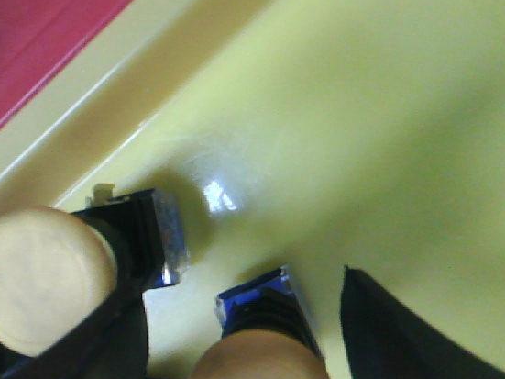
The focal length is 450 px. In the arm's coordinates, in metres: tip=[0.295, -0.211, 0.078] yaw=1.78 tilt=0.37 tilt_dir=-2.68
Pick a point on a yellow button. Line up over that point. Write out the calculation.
Yellow button: pixel (260, 362)
Where the gripper would land: (265, 265)
Error right in the image: about 0.003 m
Error up in the image: about -0.010 m
Image right, in the arm's axes = (cos(yaw), sin(yaw)) = (cos(1.78), sin(1.78)) = (-0.208, 0.978)
Image up, in the arm's axes = (-sin(yaw), cos(yaw)) = (-0.978, -0.208)
Move = error right * image right + error up * image up = 0.003 * (-0.208, 0.978) + (-0.010) * (-0.978, -0.208) = (0.009, 0.005) m
Goal = tip + move = (0.295, -0.211) + (0.009, 0.005) = (0.304, -0.206) m
Distance to move = sqrt(0.009^2 + 0.005^2) = 0.010 m
Lined up before the move (within 0.02 m)? 0.010 < 0.02, so yes
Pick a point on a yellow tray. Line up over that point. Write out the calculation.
Yellow tray: pixel (361, 114)
Where the gripper would land: (265, 265)
Error right in the image: about 0.039 m
Error up in the image: about 0.059 m
Image right, in the arm's axes = (cos(yaw), sin(yaw)) = (cos(1.78), sin(1.78)) = (-0.208, 0.978)
Image up, in the arm's axes = (-sin(yaw), cos(yaw)) = (-0.978, -0.208)
Move = error right * image right + error up * image up = 0.039 * (-0.208, 0.978) + 0.059 * (-0.978, -0.208) = (-0.066, 0.026) m
Goal = tip + move = (0.295, -0.211) + (-0.066, 0.026) = (0.229, -0.185) m
Distance to move = sqrt((-0.066)^2 + 0.026^2) = 0.071 m
Lined up before the move (within 0.02 m)? 0.071 >= 0.02, so no
